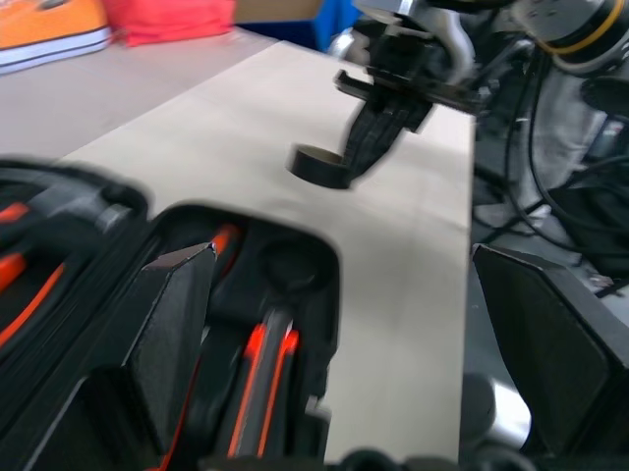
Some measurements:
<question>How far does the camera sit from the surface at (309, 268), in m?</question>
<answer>0.281</answer>
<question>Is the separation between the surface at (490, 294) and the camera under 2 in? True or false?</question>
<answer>False.</answer>
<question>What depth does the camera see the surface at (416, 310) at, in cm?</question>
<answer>29.0</answer>
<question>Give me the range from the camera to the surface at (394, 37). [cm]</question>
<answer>26.8</answer>
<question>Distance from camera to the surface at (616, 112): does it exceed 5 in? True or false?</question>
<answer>True.</answer>
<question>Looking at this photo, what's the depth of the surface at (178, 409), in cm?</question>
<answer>7.6</answer>
